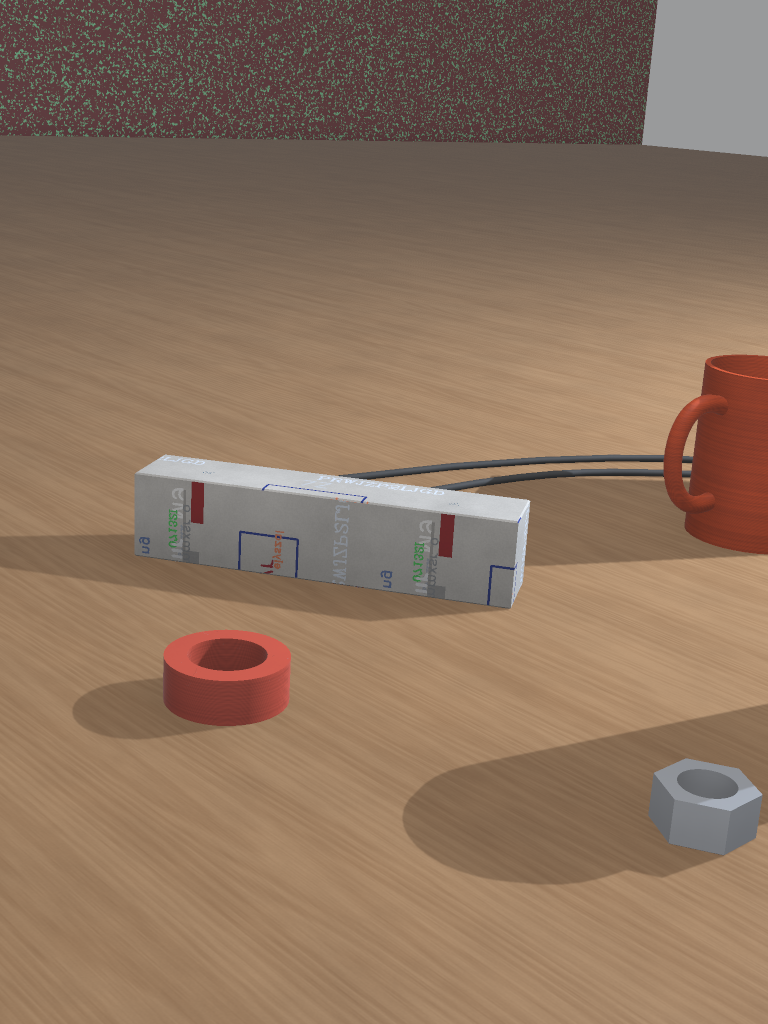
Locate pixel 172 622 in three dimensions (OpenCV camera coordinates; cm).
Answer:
(-9.6, 5.0, 63.1)

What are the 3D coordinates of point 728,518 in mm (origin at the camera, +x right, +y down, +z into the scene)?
(192, 4, 772)

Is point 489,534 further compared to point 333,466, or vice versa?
point 333,466

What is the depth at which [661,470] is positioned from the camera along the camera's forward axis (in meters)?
0.91

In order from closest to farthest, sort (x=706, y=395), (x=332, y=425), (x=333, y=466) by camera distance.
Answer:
1. (x=706, y=395)
2. (x=333, y=466)
3. (x=332, y=425)

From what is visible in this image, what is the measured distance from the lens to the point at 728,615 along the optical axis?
2.226ft

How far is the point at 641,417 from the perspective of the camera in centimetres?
107.3

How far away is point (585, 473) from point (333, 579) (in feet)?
0.89

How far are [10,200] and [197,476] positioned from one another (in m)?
1.81

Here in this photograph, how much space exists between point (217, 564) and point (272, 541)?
3.3cm

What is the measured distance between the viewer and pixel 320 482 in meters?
0.70

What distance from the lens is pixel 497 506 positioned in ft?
2.22

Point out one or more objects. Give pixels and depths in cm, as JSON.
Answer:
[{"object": "box", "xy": [332, 529], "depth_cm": 68.0}, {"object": "nut", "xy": [701, 815], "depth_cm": 46.3}]

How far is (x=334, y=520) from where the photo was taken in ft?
2.23

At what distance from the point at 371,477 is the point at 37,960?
50.6 cm

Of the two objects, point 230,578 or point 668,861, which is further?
point 230,578

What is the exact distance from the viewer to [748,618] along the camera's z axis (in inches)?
26.62

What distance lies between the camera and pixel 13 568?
2.246 feet
